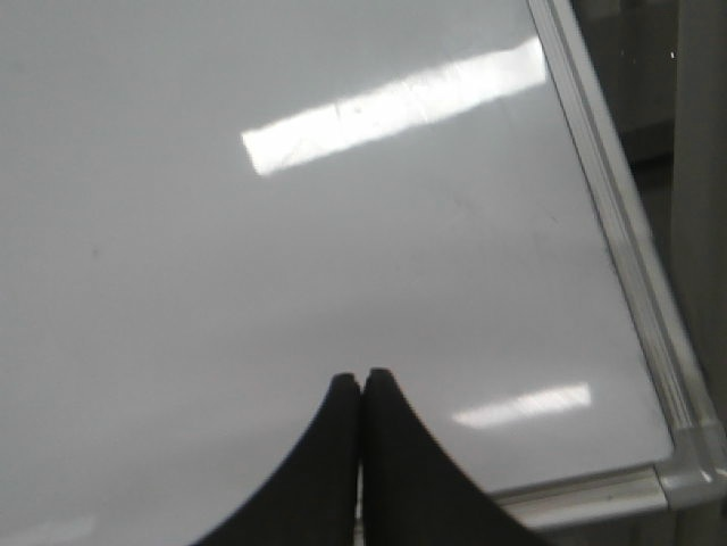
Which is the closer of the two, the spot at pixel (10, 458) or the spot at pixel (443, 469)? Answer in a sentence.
The spot at pixel (443, 469) is the nearer one.
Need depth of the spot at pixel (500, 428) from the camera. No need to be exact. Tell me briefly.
243 mm, roughly.
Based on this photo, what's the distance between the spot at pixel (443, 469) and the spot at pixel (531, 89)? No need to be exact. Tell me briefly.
Close to 234 mm.
